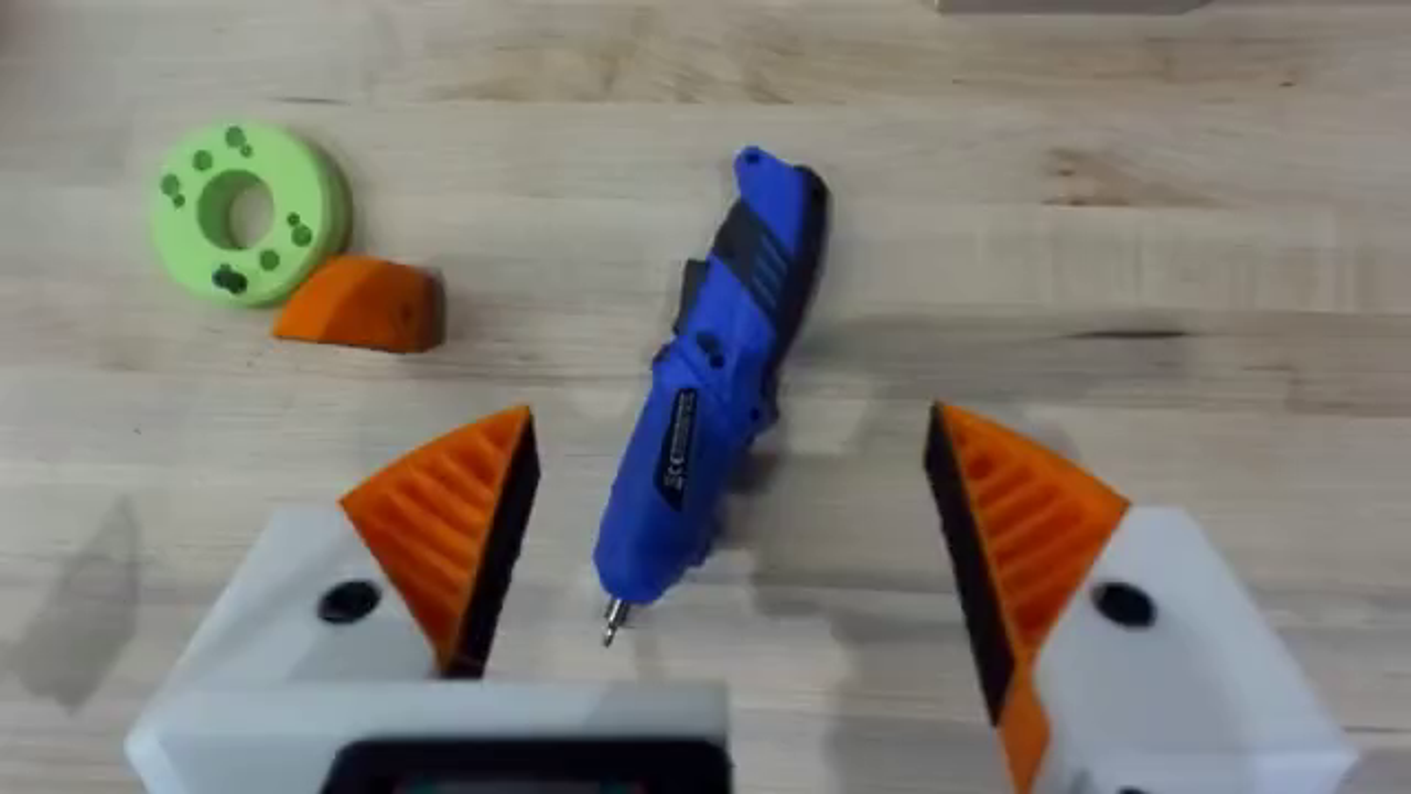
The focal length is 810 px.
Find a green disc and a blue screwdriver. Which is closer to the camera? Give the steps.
Green disc: at (248, 210), depth: about 39.4 cm
Blue screwdriver: at (717, 387), depth: about 33.6 cm
Depths: 33.6 < 39.4
Closer to the camera: blue screwdriver
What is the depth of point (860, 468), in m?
0.37
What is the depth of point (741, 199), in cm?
34.7
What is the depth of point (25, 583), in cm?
40.3
